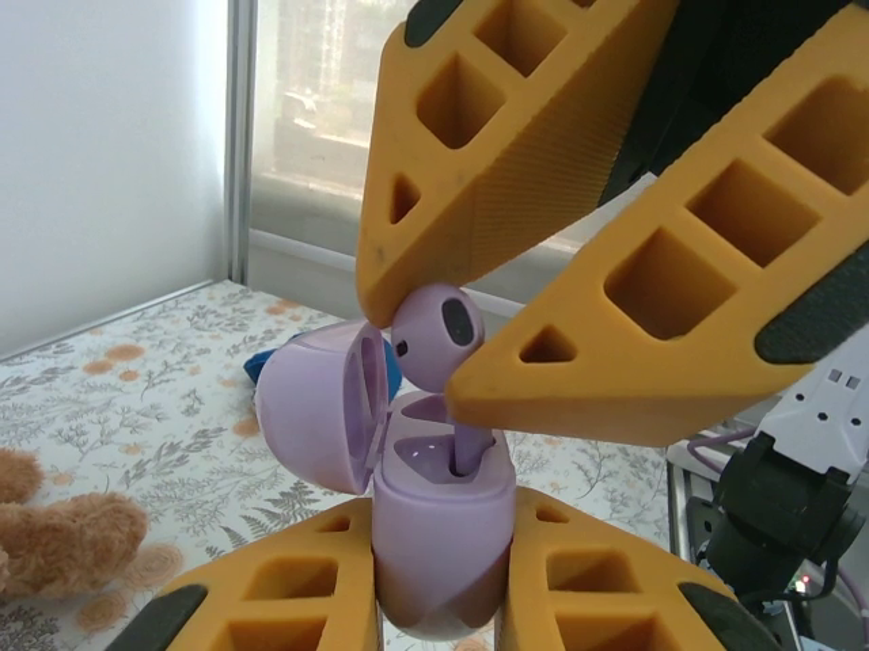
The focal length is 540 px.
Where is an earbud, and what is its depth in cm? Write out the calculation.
Position in the image: (432, 332)
Edge pixels: (402, 372), (466, 293)
Size in the image = √((466 − 402)² + (372 − 293)²) = 102 px
Physical size ≈ 1.4 cm
Depth = focal length × physical size / size in the image = 540 × 1.4 / 102 = 7.4 cm
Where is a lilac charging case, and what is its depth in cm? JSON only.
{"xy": [443, 577], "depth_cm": 6.7}
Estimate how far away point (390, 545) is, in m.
0.069
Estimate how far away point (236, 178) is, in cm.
85.9
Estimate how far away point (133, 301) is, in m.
0.785
